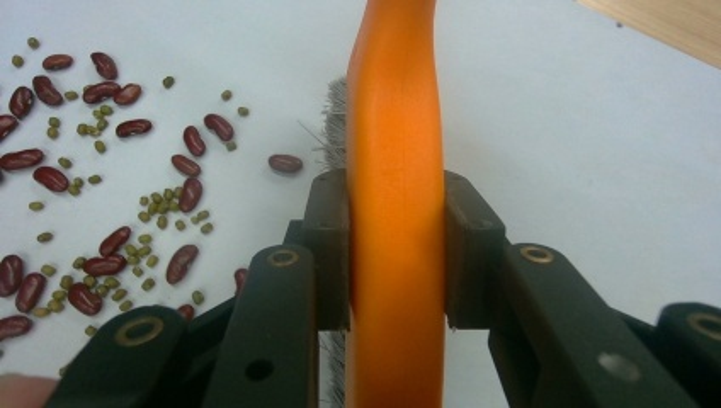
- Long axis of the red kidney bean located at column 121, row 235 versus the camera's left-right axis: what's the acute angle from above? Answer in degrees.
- Approx. 50°
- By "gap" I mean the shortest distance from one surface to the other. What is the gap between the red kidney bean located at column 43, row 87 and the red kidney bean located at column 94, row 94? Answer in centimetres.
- Approx. 1 cm
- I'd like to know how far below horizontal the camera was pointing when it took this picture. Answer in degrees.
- Approx. 71°
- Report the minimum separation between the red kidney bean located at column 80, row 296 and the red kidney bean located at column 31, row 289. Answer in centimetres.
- Approx. 1 cm
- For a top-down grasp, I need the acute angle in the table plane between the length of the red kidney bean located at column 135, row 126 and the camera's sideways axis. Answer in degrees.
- Approx. 17°
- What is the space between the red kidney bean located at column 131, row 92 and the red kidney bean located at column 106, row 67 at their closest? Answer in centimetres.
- Approx. 1 cm
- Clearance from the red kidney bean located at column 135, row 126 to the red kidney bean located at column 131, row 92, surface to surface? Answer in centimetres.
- Approx. 1 cm
